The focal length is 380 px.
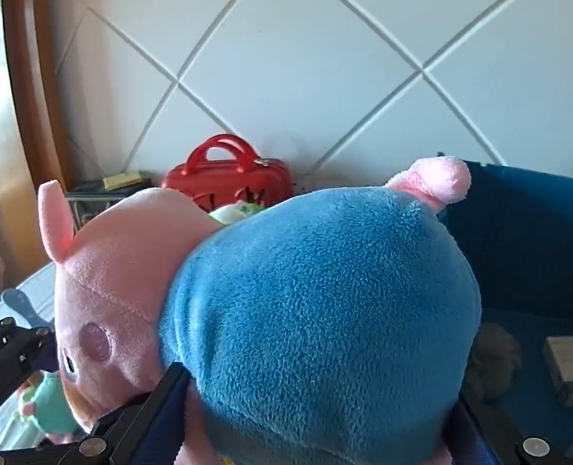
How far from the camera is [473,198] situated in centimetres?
60.8

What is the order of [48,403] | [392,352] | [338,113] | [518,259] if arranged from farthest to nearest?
[338,113], [518,259], [48,403], [392,352]

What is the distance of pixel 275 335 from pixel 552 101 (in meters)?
0.866

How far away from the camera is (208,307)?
0.320 ft

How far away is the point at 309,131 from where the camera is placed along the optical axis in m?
0.865

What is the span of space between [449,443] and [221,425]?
62 millimetres

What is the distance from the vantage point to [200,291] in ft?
0.335

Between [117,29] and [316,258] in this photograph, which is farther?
[117,29]

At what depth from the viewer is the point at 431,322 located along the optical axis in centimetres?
8.1

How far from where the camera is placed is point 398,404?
0.078 metres

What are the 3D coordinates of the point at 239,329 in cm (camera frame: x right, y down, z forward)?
(-1.2, 2.3, 9.0)

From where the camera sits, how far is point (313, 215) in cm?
9.7

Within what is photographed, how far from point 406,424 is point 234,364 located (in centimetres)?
4.4

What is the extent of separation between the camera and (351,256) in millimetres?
86

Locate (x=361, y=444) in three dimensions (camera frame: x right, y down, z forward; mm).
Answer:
(17, 49, 77)

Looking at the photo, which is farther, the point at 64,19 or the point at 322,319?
the point at 64,19

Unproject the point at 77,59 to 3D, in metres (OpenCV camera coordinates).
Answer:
(-0.647, -0.543, 0.966)

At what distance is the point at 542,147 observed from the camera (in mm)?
700

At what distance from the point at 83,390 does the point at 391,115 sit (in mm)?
818

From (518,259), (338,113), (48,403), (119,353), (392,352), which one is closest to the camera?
(392,352)

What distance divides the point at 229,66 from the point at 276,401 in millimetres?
884

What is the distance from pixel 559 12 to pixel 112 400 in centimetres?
93.8
